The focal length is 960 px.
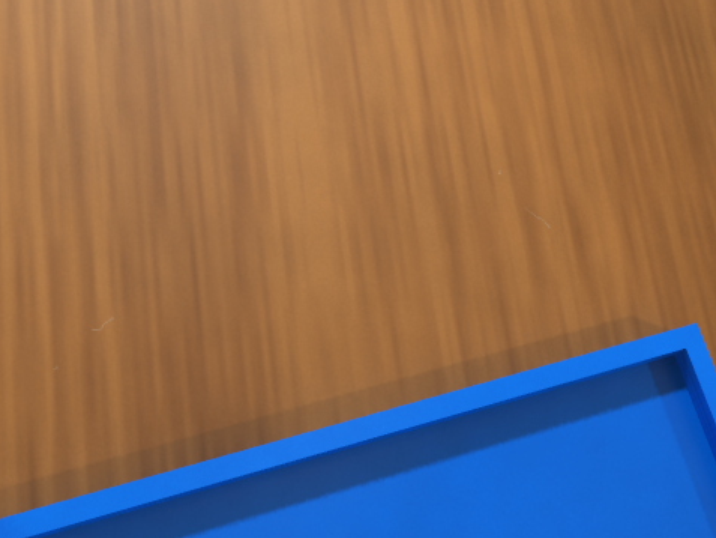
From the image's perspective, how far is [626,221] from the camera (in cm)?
26.3

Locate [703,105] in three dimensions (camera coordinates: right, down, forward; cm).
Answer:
(10.0, -4.7, 27.8)

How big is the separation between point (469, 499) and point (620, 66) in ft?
0.439

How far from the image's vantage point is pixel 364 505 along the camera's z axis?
22.6 centimetres

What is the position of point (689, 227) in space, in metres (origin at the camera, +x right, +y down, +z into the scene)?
(0.092, -0.011, 0.265)

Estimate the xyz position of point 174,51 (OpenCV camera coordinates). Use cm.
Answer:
(-4.9, -5.8, 26.3)

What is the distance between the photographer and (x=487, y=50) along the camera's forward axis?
0.276 metres

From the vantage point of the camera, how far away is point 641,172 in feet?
0.881

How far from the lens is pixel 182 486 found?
21.6 centimetres

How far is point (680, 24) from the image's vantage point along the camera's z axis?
287 millimetres

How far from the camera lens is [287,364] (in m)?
0.238

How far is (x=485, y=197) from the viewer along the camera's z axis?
260mm

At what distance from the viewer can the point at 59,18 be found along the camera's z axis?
0.862 feet
